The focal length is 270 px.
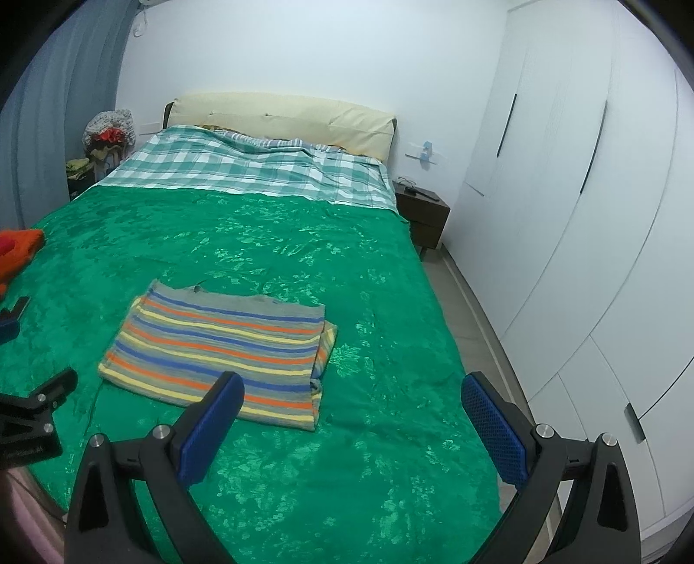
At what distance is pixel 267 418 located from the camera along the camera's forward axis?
33.8 cm

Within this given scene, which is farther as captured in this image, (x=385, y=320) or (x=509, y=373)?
(x=509, y=373)

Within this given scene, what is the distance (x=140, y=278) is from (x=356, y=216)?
0.81 metres

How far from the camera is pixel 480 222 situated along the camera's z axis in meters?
1.57

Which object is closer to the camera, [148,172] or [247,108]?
[148,172]

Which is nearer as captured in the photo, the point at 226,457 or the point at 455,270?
the point at 226,457

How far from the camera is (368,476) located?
298 mm

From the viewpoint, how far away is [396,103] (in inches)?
58.06

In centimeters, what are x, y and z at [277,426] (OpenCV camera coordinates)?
(-10.4, 18.1, 33.5)

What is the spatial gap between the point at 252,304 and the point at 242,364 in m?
0.15

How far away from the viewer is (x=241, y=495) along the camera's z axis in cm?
24.3

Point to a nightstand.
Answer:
(423, 215)

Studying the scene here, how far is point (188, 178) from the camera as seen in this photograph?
110.7cm

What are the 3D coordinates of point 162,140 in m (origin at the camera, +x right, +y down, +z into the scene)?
(-1.263, -1.054, 1.205)

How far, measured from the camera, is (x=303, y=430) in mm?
340

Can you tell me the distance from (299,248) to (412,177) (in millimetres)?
1474

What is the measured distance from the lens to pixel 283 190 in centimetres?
114.5

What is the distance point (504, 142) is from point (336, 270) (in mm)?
1512
